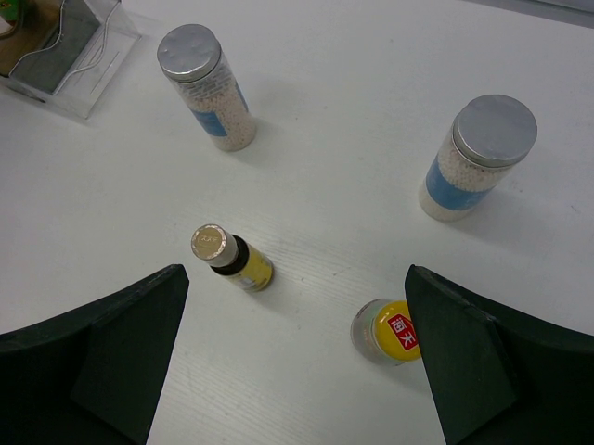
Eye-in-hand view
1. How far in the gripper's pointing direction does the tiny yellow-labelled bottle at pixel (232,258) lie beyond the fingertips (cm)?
8.4 centimetres
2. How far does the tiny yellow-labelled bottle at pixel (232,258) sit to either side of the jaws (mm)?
Left 49 millimetres
